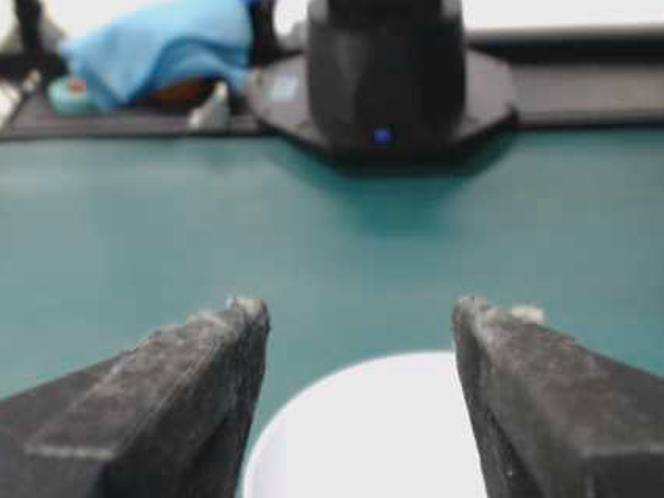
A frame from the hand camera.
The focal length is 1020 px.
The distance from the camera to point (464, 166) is 72 centimetres.
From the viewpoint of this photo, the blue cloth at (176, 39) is 79 centimetres away.
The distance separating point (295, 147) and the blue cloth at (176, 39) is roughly 13 centimetres.
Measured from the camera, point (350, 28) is 69 centimetres away.
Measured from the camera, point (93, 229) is 67 centimetres away.
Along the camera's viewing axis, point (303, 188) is 71 centimetres out.
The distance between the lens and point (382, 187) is 70 centimetres.
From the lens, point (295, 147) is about 76 centimetres away.
